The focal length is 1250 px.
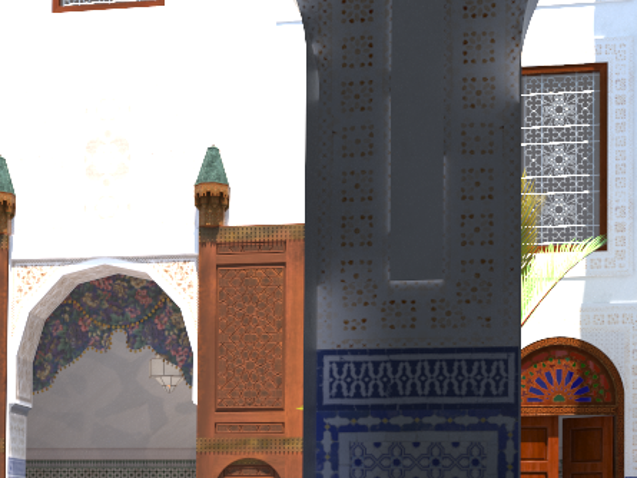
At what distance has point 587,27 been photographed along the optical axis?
22.6 feet

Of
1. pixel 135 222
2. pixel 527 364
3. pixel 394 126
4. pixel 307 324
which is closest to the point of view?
pixel 307 324

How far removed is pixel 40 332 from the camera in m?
7.17

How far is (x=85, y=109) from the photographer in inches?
282

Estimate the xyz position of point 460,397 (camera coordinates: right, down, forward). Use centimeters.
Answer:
(22, 24, 194)

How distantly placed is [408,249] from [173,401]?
7.27m

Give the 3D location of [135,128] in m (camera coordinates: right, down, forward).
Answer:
(-1.01, -0.59, 7.09)

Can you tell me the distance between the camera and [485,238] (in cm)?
199

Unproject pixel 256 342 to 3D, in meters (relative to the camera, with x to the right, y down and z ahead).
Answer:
(-0.33, 0.54, 6.67)

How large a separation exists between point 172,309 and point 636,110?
2.67m

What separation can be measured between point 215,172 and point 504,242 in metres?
4.96

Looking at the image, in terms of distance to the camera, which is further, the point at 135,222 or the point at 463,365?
the point at 135,222

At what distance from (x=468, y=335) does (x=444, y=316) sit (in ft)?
0.16

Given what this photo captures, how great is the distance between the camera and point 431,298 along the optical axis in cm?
198

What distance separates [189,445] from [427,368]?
285 inches

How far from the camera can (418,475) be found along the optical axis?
1.92m

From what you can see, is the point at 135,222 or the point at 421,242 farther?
the point at 135,222

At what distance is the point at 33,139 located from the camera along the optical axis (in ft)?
23.5

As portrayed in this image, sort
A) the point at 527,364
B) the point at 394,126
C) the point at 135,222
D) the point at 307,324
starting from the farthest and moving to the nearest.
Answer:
the point at 135,222 → the point at 527,364 → the point at 394,126 → the point at 307,324

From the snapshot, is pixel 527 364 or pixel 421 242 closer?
pixel 421 242

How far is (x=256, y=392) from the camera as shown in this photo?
661 centimetres

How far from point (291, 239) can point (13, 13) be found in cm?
208

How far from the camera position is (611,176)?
6680 millimetres
